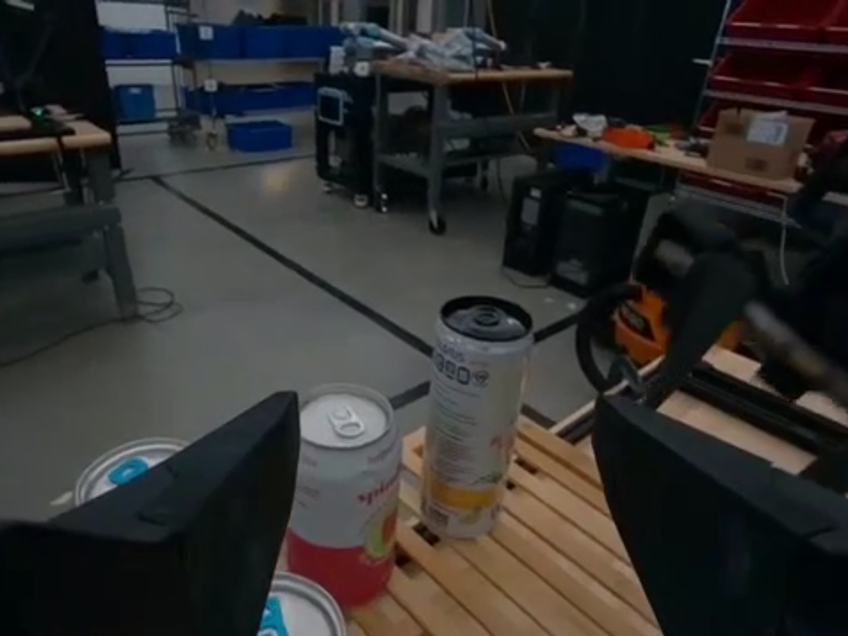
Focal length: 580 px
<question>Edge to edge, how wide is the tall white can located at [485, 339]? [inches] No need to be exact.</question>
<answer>2 inches</answer>
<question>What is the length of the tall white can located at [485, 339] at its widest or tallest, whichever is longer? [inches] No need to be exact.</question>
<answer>6 inches</answer>
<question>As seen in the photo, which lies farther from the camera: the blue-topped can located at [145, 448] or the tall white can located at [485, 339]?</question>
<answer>the tall white can</answer>
